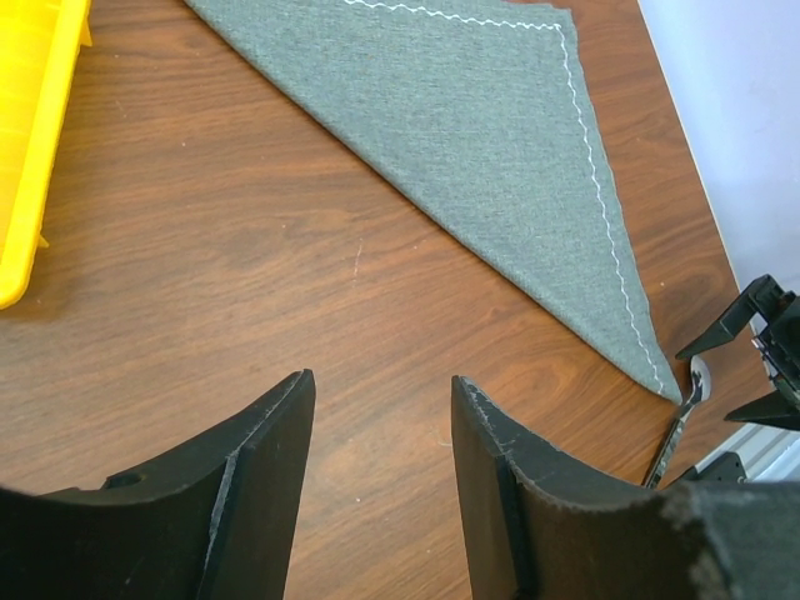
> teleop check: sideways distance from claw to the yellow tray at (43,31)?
9.5 in left
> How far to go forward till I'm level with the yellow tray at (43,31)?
11.2 in
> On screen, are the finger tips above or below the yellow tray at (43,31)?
below
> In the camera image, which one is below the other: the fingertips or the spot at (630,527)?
the spot at (630,527)
